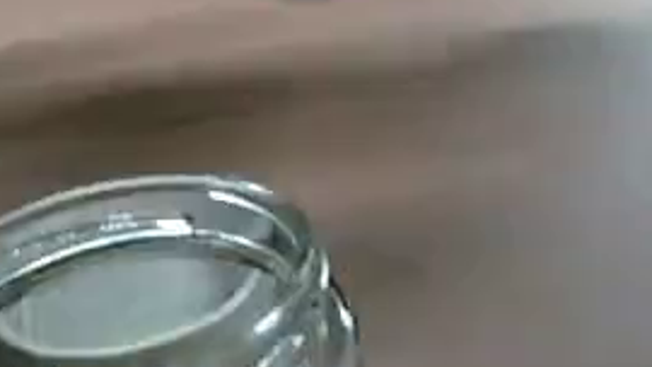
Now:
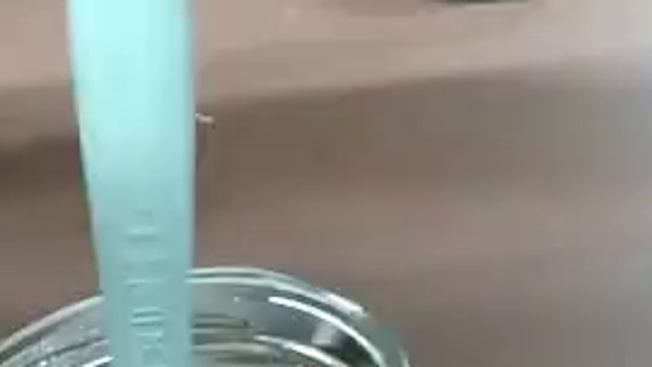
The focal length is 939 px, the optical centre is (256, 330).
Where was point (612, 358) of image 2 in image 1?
[530, 266]
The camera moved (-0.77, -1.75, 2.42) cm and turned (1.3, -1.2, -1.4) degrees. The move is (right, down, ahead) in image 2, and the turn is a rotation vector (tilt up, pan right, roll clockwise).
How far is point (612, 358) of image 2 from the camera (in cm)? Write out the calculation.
Same point in image 1: (530, 266)
Lens distortion: small
Without the rotation = (530, 266) rotated by (-1.3, 1.2, 1.4) degrees = (552, 294)
Disparity in y = 294 - 358 = -64 px
Pixels from centre = 294 - 330 = -36 px
Depth = (focal length * move down - pixels from centre * move ahead) / disparity = (939 * (-1.75) - (-36) * 2.42) / (-64) = (-1643.25 - (-87.12)) / (-64) = -1556.13 / (-64) = 24.3 cm
